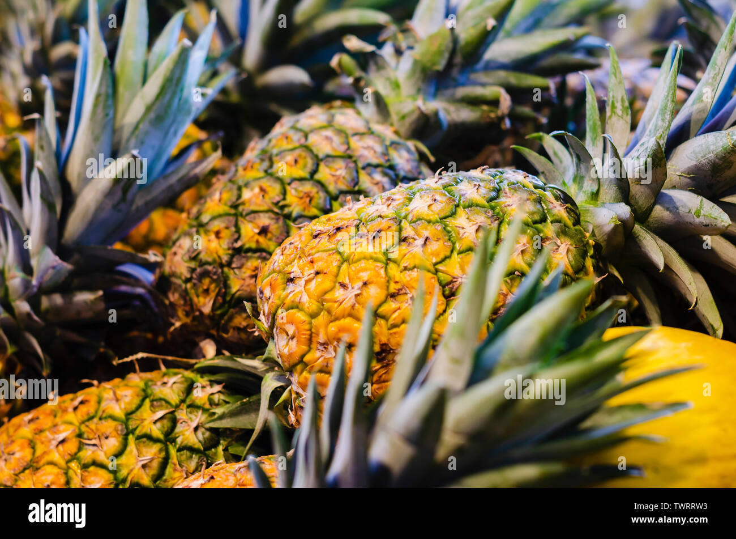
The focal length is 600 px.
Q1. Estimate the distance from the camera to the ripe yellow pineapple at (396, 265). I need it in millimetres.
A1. 284mm.

